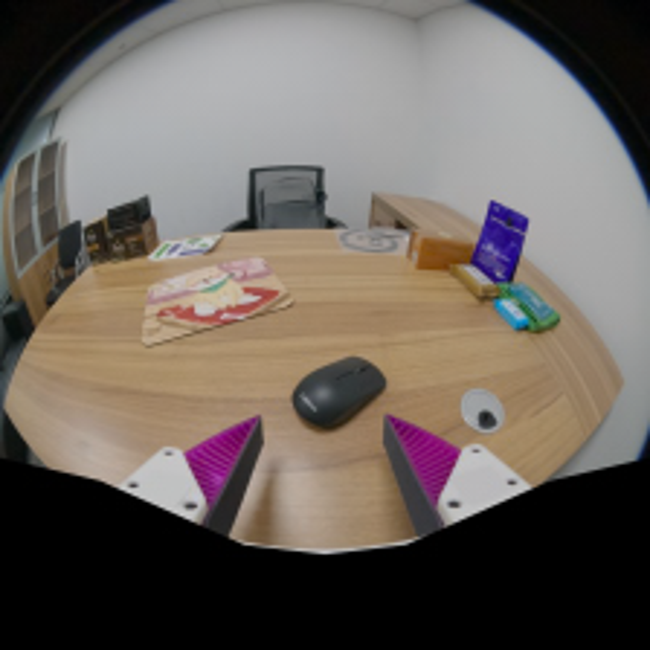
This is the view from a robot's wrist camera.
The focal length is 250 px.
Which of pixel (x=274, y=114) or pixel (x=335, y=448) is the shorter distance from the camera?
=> pixel (x=335, y=448)
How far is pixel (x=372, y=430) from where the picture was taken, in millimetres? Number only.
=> 244
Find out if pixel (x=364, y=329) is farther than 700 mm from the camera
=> No
